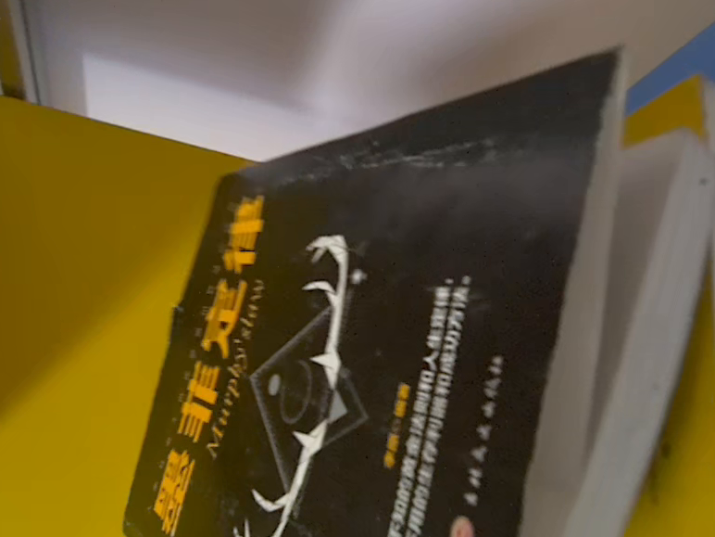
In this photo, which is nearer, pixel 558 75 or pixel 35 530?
pixel 558 75

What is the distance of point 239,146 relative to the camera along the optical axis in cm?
37.6

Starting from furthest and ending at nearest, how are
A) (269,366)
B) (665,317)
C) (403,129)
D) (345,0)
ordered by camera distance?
(345,0) → (269,366) → (403,129) → (665,317)

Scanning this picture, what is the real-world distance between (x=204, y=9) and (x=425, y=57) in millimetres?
101

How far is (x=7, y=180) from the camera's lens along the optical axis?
0.297 m

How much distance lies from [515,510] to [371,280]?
0.071 m

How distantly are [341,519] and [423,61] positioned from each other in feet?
0.739

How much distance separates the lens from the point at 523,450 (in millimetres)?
105

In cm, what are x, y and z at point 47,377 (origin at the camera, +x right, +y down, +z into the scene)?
(-12.9, 4.5, 28.1)

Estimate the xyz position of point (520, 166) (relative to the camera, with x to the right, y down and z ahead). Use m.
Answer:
(0.033, -0.019, 0.125)

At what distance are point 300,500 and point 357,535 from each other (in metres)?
0.027

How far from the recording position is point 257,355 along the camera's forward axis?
0.204 m

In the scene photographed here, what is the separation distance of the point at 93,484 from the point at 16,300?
3.16 inches

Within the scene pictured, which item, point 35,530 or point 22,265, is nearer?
point 35,530

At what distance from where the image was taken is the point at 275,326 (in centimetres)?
19.8

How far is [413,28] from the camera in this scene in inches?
11.60

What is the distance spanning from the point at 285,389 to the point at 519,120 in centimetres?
9.7

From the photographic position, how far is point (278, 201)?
0.722ft

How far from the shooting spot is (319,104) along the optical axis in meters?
0.342

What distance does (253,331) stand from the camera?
21.0 cm

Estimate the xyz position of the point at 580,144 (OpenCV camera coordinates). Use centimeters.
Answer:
(4.2, -2.1, 11.3)

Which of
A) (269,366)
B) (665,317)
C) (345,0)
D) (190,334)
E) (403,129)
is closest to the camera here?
(665,317)

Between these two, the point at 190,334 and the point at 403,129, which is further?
the point at 190,334
